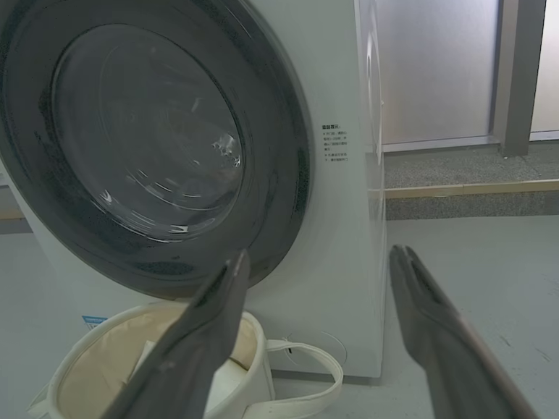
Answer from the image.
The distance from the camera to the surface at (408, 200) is 116.6 cm.
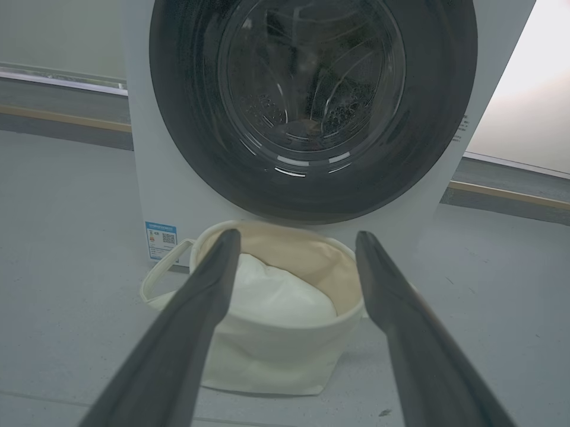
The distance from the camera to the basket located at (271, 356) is 45.7 cm.
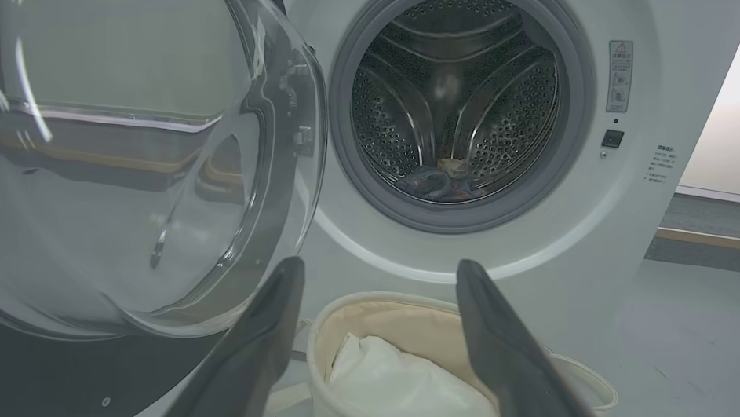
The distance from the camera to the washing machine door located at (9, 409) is 23.4 cm.
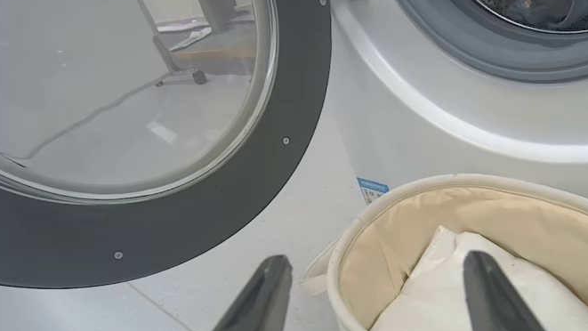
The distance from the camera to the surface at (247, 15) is 45.9 cm.
